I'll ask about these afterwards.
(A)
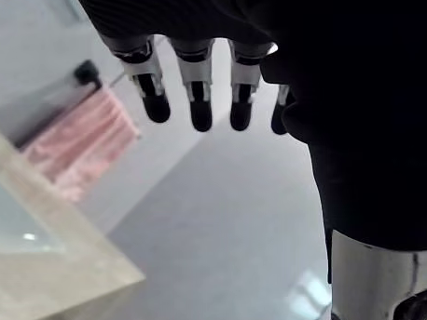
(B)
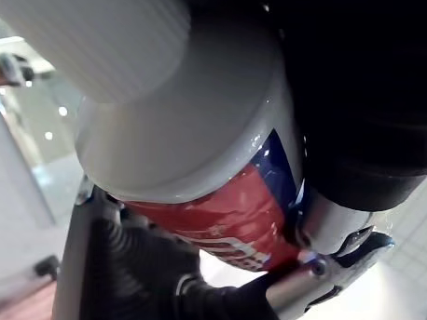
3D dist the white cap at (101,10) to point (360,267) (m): 0.141
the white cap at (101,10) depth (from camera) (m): 0.049
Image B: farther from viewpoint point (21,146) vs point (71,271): point (21,146)
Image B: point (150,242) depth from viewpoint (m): 0.146
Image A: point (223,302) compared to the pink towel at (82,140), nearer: pink towel at (82,140)
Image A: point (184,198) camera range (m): 1.201
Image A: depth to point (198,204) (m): 1.200
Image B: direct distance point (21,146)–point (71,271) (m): 0.588
